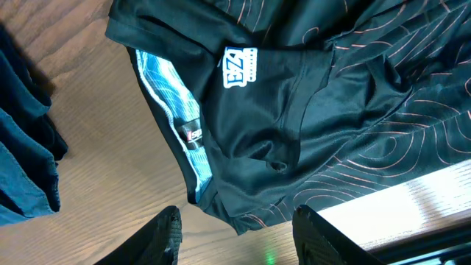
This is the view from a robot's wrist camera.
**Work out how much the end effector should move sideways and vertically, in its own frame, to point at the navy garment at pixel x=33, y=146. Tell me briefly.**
You'd move 7.4 in to the left and 1.4 in down.

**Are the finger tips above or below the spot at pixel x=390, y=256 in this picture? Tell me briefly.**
The finger tips appear above the spot at pixel x=390, y=256 in the picture.

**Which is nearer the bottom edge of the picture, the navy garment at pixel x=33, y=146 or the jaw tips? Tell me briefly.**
The jaw tips are closer to the bottom edge than the navy garment at pixel x=33, y=146.

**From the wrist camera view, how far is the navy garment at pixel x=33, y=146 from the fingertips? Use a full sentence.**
From the fingertips, the distance to the navy garment at pixel x=33, y=146 comes to 8.9 in.

